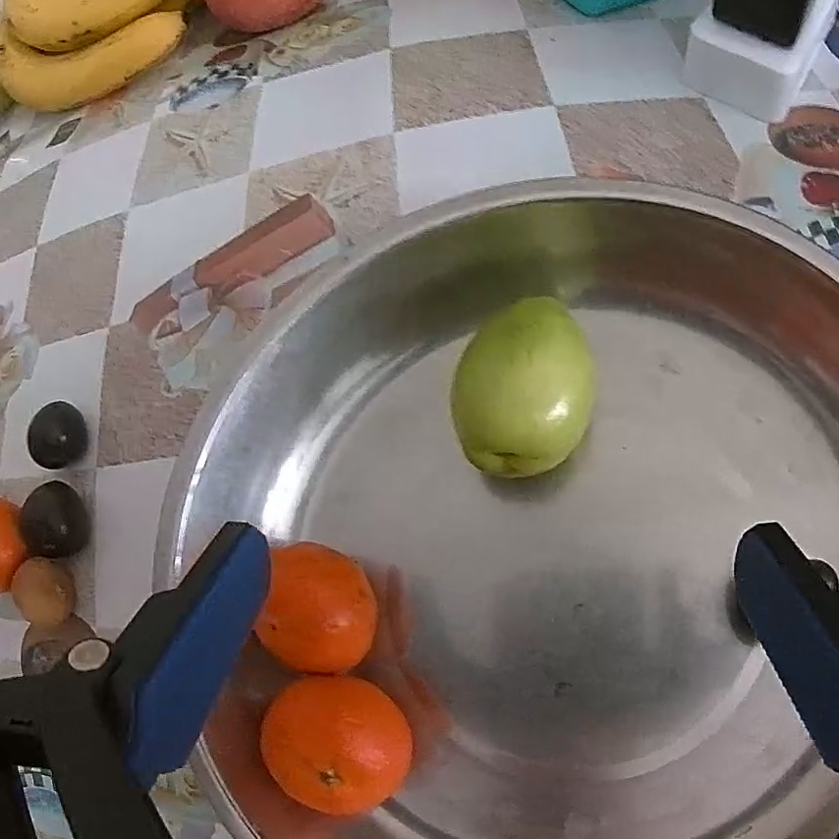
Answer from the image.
- How wide does the green fruit at (526, 375) measure? Answer in a sentence.
- The green fruit at (526, 375) has a width of 4 cm.
- Can you tell me whether the dark fruit at (56, 433) or the steel bowl at (618, 788) is closer to the camera? Answer in a sentence.
- Of the dark fruit at (56, 433) and the steel bowl at (618, 788), the camera is closer to the steel bowl.
- Range to the green fruit at (526, 375)? Answer in a sentence.
- Along the camera's viewing axis, the green fruit at (526, 375) is 15 cm out.
